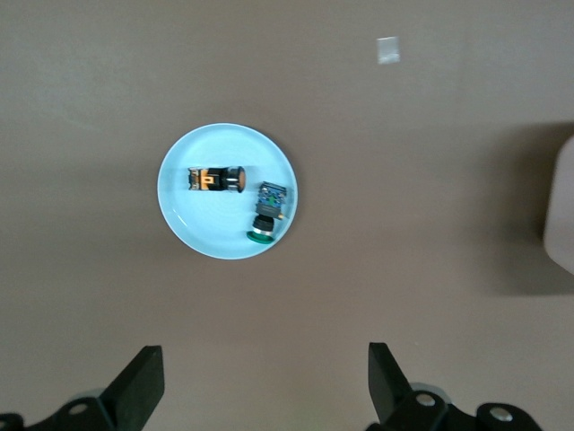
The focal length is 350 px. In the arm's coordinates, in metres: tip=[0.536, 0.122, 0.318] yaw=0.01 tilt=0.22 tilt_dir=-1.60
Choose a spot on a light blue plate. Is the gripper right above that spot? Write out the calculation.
Light blue plate: pixel (212, 222)
Spot straight below the gripper: (283, 195)
Gap right in the picture ~ -0.101 m
Gap up in the picture ~ -0.042 m
Picture right, in the arm's axes = (cos(yaw), sin(yaw)) = (cos(0.01), sin(0.01)) = (1.000, 0.010)
Picture up, in the arm's axes = (-sin(yaw), cos(yaw)) = (-0.010, 1.000)
Move = gap right * picture right + gap up * picture up = -0.101 * (1.000, 0.010) + (-0.042) * (-0.010, 1.000) = (-0.101, -0.043) m
Goal = tip + move = (0.536, 0.122) + (-0.101, -0.043) = (0.435, 0.079) m
Distance to move = sqrt((-0.101)**2 + (-0.043)**2) = 0.110 m
Lined up (within 0.02 m)? 0.110 >= 0.02, so no
